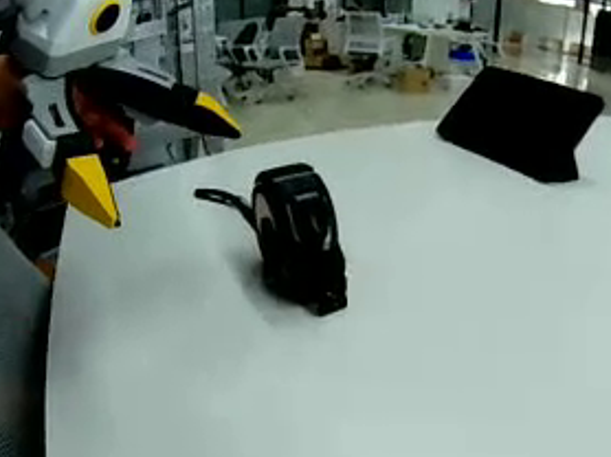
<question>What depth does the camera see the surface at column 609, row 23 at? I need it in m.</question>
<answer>4.370 metres.</answer>
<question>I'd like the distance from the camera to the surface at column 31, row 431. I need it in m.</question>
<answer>0.272 metres.</answer>
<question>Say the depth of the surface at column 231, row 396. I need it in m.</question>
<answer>0.258 metres.</answer>
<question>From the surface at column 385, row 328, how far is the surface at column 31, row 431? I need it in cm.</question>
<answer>26.8 centimetres.</answer>
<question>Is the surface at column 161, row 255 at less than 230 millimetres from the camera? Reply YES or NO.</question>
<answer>NO.</answer>
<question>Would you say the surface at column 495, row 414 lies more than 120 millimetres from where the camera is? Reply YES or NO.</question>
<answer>YES.</answer>
